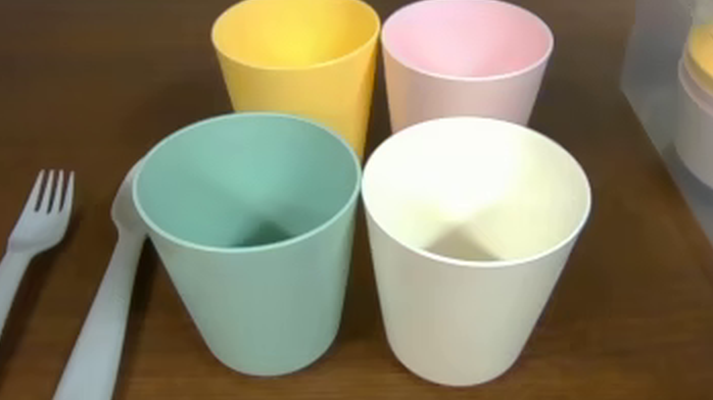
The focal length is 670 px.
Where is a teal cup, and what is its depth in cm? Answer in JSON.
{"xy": [248, 180], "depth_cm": 27.0}
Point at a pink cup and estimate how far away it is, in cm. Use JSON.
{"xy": [466, 43], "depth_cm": 33.1}
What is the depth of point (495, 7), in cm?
31.9
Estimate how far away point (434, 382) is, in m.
0.270
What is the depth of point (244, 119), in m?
0.252
